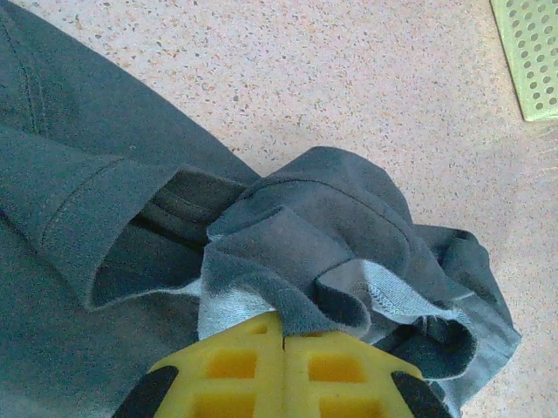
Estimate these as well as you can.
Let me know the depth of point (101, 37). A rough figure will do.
It's roughly 20 centimetres from the lens.

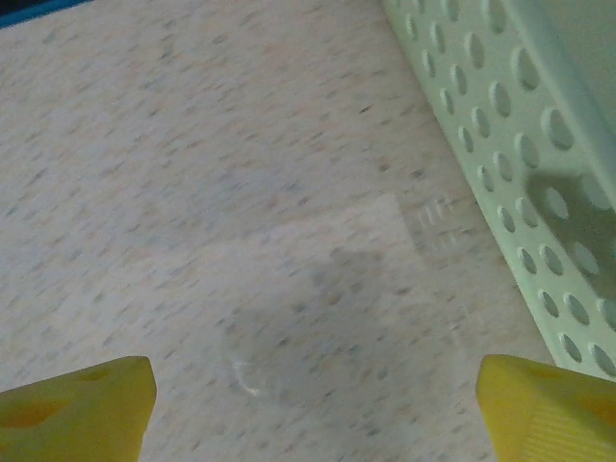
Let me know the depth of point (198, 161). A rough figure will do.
It's roughly 16 centimetres from the lens.

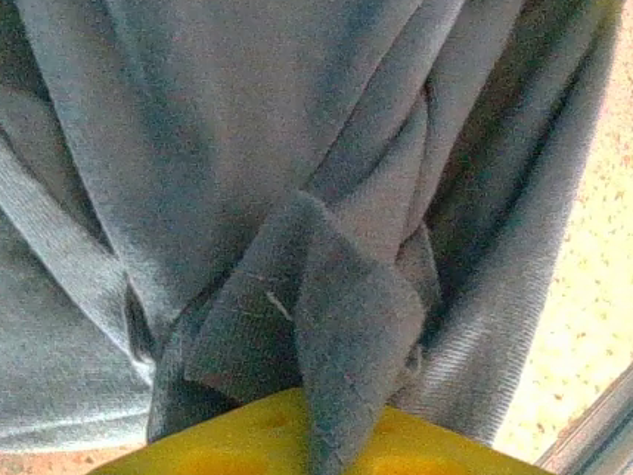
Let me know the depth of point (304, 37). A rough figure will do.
It's roughly 13 centimetres from the lens.

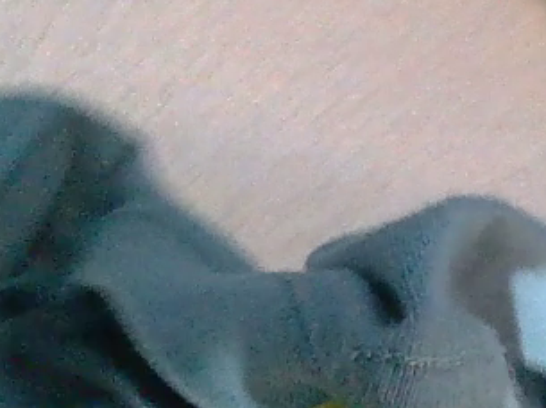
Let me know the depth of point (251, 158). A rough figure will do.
It's roughly 40 centimetres from the lens.

